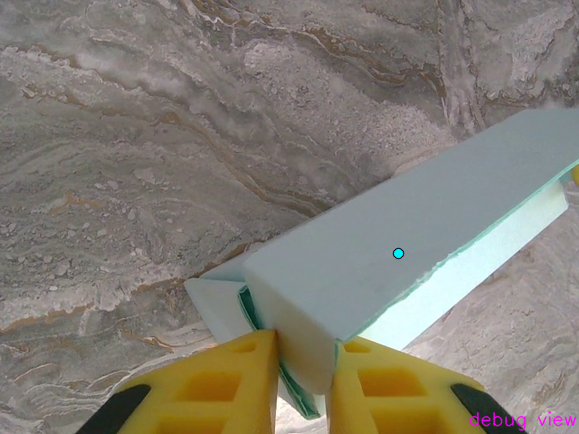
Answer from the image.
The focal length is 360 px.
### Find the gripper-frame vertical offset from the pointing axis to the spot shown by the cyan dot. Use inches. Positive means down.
-1

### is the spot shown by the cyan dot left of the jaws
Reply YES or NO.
NO.

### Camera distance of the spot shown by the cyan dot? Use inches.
4

